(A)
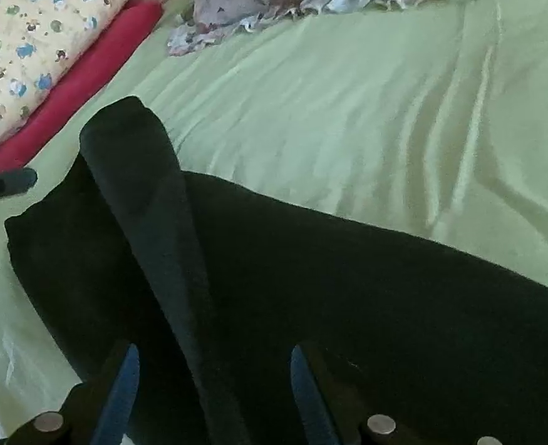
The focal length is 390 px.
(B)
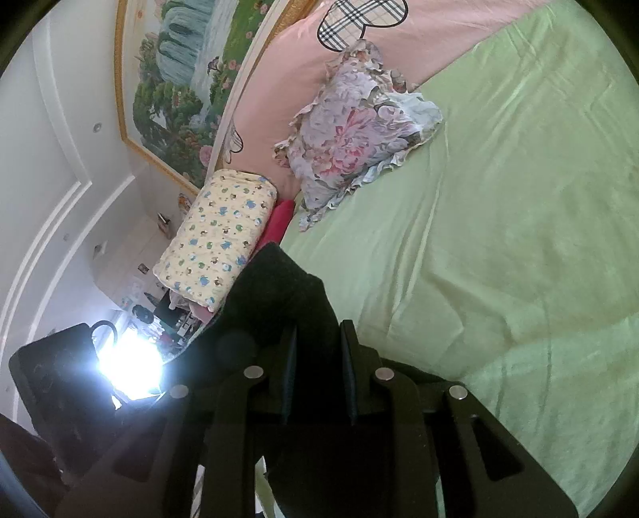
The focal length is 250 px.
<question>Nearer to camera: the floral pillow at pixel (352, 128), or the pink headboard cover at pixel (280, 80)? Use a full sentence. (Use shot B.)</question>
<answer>Comparing the floral pillow at pixel (352, 128) and the pink headboard cover at pixel (280, 80), the smaller distance from the camera belongs to the floral pillow.</answer>
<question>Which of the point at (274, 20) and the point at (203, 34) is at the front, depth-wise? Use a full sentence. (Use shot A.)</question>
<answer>Weighing the point at (274, 20) against the point at (203, 34) for camera distance, the nearer is the point at (274, 20).</answer>
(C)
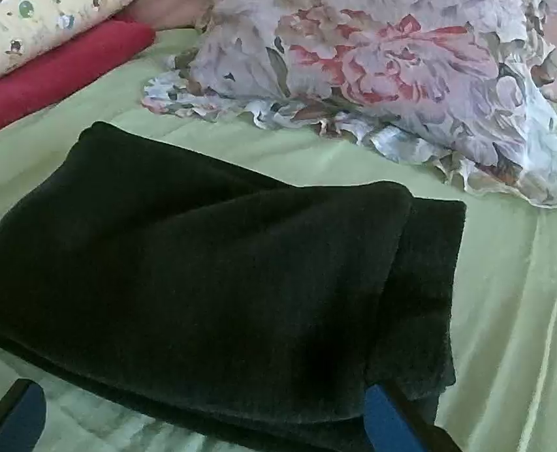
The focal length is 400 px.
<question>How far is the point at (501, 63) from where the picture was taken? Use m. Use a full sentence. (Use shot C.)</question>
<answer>The picture puts the point at (501, 63) at a depth of 0.31m.</answer>
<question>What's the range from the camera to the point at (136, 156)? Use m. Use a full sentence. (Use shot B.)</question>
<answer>The picture puts the point at (136, 156) at a depth of 1.60m.</answer>
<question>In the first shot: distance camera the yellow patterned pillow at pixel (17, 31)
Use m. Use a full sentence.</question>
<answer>The range from the camera to the yellow patterned pillow at pixel (17, 31) is 0.53m.</answer>
